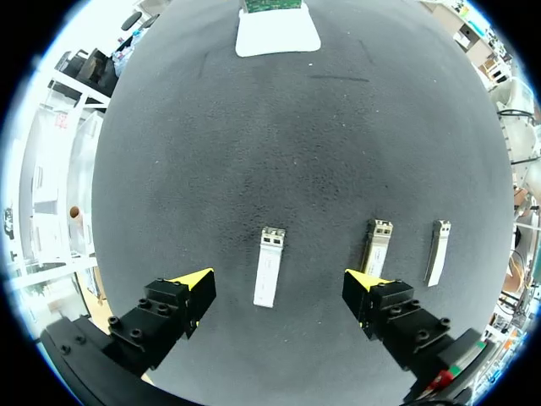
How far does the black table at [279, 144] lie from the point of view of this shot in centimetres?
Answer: 11.7
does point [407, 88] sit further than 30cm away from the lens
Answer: no
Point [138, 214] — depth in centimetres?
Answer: 12.8
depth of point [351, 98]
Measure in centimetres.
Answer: 11.3
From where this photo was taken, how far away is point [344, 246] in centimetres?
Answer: 11.3
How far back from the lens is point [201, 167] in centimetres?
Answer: 12.3
